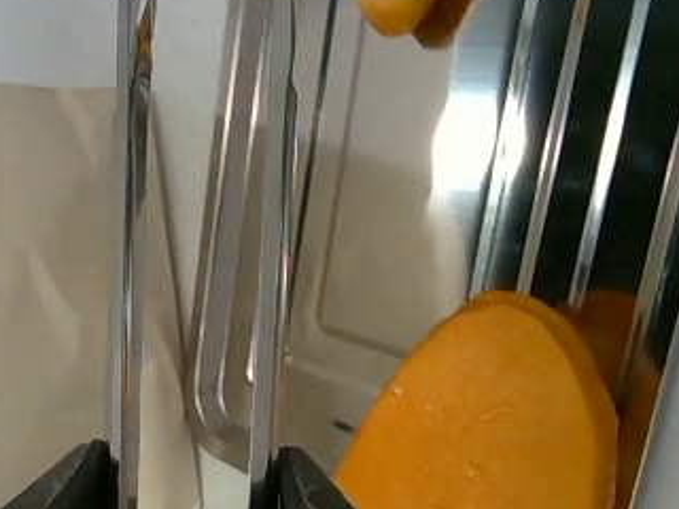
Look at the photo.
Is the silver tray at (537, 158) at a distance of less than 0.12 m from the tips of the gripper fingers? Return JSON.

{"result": false}

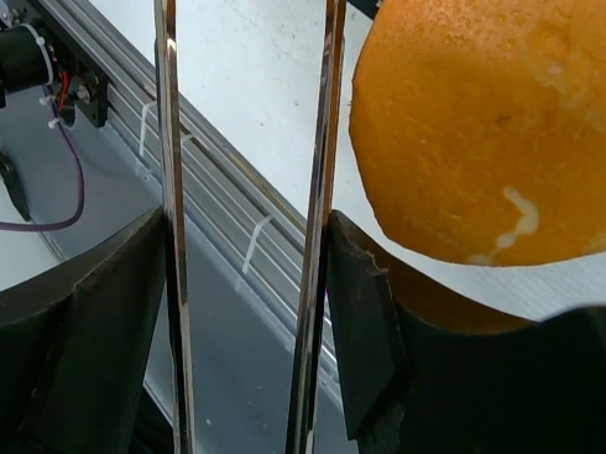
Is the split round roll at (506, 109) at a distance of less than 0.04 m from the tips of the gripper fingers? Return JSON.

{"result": false}

